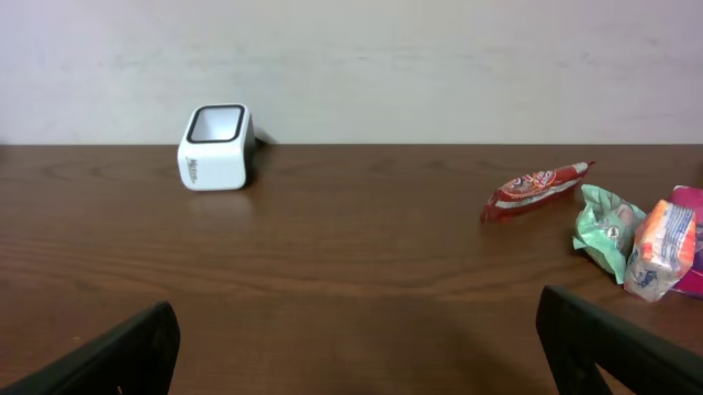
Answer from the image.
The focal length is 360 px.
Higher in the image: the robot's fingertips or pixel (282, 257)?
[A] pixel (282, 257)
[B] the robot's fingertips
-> [A] pixel (282, 257)
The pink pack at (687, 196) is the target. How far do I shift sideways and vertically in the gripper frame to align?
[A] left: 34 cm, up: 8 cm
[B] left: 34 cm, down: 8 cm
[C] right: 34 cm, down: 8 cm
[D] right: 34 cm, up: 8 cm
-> [C] right: 34 cm, down: 8 cm
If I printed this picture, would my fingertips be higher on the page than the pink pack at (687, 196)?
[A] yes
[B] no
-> [B] no
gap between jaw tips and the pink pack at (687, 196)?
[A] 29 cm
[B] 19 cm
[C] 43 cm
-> [C] 43 cm
